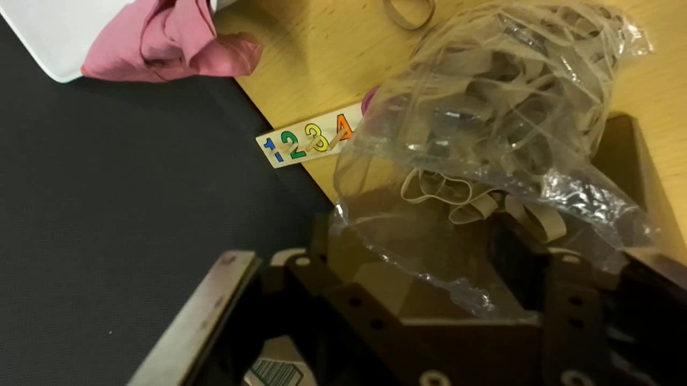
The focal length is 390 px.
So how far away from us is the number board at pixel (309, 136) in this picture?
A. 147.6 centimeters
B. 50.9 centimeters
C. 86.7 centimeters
B
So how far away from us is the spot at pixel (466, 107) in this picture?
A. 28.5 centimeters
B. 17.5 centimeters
B
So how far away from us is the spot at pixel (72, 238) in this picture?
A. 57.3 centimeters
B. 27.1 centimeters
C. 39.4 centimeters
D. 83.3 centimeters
C
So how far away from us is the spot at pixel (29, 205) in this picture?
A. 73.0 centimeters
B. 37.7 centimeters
B
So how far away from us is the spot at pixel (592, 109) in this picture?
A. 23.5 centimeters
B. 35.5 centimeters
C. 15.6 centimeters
A
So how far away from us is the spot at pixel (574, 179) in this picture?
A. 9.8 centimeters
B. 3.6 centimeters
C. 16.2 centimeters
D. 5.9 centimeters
C
